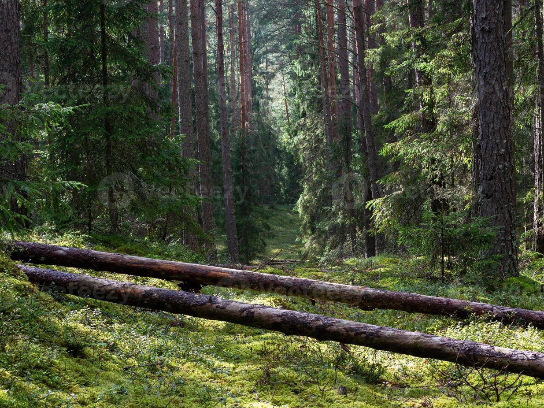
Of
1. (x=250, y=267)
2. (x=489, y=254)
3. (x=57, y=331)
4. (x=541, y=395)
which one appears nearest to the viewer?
(x=541, y=395)

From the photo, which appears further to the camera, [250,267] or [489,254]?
[250,267]

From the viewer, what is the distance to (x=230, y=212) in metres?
18.6

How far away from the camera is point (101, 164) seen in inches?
412

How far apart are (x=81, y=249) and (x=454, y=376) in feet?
19.8

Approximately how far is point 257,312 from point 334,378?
125 cm

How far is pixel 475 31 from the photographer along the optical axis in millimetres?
9505

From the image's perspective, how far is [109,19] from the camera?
10379 millimetres

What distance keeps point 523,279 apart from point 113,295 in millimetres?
7895

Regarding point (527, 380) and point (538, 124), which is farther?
point (538, 124)

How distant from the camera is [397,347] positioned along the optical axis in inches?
184

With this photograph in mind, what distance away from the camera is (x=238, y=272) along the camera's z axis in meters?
7.20

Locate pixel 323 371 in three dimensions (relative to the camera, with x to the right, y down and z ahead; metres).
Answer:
(0.59, 1.92, 4.92)

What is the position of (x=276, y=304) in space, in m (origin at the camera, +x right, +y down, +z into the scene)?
(0.07, 1.76, 7.46)

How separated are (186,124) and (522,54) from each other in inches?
437

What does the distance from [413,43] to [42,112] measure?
1310 cm

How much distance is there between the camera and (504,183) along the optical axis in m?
9.14

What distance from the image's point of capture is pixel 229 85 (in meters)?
49.3

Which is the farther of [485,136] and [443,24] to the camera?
[443,24]

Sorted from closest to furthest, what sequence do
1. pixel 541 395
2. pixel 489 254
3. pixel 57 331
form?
pixel 541 395
pixel 57 331
pixel 489 254

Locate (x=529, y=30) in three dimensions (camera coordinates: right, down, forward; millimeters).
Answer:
(7854, -5301, 13207)

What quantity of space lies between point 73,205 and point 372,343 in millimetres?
8227

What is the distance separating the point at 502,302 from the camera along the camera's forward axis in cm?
733
